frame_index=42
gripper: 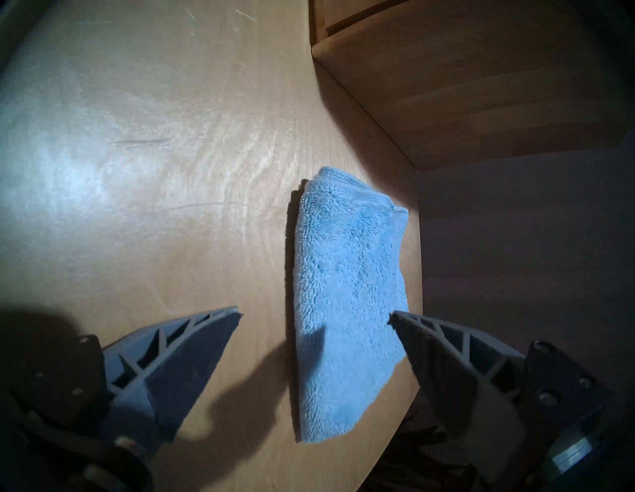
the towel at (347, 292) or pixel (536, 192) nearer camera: the towel at (347, 292)
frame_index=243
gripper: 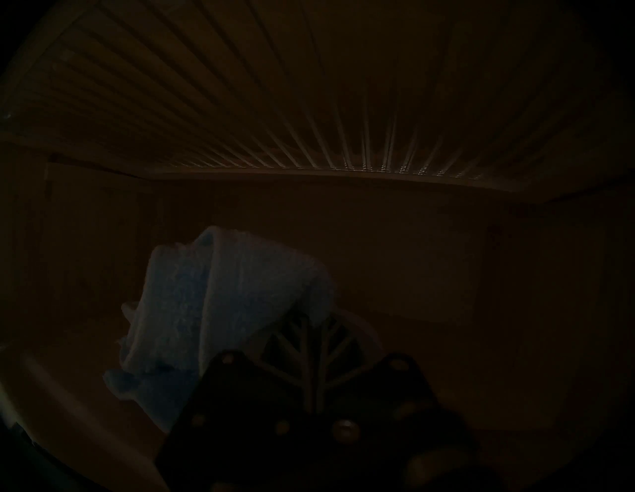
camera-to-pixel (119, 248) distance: 0.24 m
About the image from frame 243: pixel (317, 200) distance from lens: 0.33 m
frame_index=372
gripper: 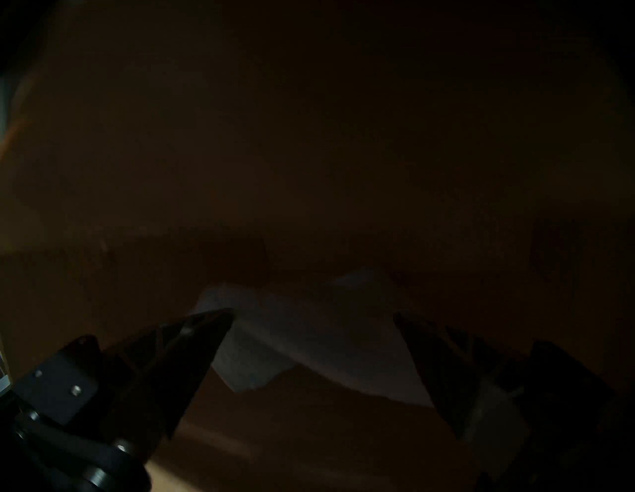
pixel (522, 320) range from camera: 0.19 m
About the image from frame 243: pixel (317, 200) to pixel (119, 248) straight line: 0.25 m
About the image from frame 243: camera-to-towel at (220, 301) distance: 0.10 m
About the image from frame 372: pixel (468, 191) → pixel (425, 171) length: 0.06 m
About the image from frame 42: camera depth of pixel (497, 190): 0.83 m
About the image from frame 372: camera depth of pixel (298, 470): 0.12 m
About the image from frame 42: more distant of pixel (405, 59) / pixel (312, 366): pixel (405, 59)
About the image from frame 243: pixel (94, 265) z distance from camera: 0.21 m
